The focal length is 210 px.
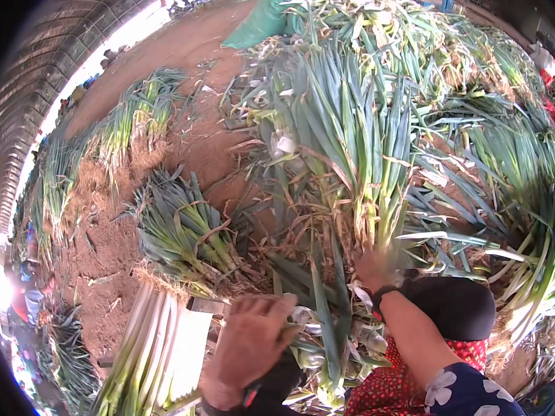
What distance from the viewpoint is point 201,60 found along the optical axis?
1.856 metres

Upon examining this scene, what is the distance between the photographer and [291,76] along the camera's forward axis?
3.057ft

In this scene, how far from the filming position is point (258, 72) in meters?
1.349

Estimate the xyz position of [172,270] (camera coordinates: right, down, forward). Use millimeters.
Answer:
(-416, 239, 740)

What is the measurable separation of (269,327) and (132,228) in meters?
1.263

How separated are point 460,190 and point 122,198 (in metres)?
2.013

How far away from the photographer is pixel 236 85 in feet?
4.428

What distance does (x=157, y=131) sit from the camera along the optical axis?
1.243 meters

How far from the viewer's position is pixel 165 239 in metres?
0.750

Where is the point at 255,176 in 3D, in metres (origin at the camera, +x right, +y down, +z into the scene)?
(-0.101, -0.141, 0.961)

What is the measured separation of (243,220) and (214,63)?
173.1 cm

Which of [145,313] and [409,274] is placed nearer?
[145,313]

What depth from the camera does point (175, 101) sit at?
4.765 feet

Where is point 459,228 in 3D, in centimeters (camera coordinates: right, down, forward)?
(73.1, 7.9, 62.3)

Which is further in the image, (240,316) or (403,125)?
(403,125)

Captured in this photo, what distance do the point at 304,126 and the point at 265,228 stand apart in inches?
18.41

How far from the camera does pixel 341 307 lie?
24.97 inches

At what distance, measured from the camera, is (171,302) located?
19.17 inches

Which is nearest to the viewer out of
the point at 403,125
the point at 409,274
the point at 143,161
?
the point at 409,274

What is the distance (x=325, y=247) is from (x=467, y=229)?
2.059ft

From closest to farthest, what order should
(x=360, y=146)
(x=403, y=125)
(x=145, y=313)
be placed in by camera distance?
(x=145, y=313) → (x=360, y=146) → (x=403, y=125)

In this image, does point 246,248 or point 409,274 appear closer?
point 409,274

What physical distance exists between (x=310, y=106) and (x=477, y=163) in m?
0.914
